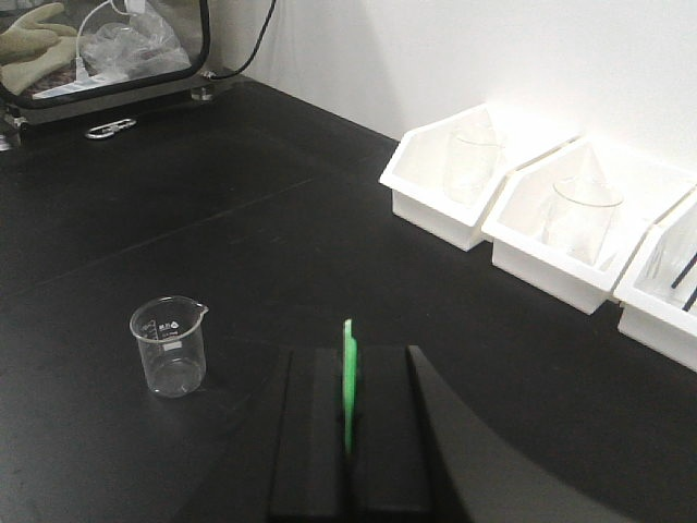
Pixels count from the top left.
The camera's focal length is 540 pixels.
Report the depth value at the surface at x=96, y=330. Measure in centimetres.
53.9 centimetres, roughly.
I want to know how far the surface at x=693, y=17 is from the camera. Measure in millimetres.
Roughly 605 millimetres.
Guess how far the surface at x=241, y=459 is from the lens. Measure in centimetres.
Close to 8.1 centimetres.
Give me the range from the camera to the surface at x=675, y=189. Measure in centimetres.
Looks like 66.9 centimetres.
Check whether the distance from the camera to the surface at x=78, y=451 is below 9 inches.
No.
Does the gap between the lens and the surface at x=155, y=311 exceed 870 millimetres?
No.
